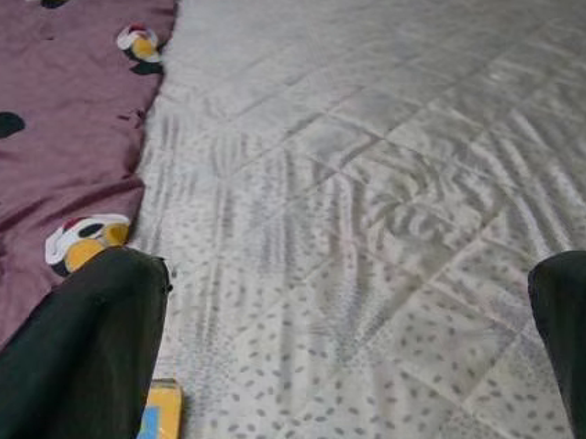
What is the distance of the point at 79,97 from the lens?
82.1 cm

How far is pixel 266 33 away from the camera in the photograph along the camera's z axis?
3.255 feet

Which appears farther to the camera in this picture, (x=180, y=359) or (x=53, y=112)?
(x=53, y=112)

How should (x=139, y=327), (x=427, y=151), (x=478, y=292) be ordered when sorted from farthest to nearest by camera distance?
1. (x=427, y=151)
2. (x=478, y=292)
3. (x=139, y=327)

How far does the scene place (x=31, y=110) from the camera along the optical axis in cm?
80.3

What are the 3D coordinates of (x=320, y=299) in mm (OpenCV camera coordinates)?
(27, 78, 543)

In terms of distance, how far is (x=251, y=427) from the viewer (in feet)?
1.475

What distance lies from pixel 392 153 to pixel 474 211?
0.454 ft

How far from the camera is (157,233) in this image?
0.629 metres

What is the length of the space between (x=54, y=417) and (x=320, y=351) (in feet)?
1.482

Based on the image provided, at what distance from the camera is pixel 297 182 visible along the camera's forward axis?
0.681m

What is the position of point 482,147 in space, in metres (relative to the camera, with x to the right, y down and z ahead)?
(0.240, -0.090, 0.714)

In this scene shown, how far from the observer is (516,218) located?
24.14 inches

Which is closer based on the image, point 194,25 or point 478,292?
point 478,292

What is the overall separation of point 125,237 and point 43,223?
0.091 metres

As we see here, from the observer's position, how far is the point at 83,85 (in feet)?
2.773

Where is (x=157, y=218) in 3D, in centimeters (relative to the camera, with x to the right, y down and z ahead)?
(-15.4, -0.1, 64.9)

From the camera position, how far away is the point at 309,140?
0.744 m

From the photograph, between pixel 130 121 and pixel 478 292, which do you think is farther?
pixel 130 121

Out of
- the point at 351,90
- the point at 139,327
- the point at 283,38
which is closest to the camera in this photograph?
the point at 139,327

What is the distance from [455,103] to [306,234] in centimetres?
33.2

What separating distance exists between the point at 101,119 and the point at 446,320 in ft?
1.722

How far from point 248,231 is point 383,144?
0.735 feet
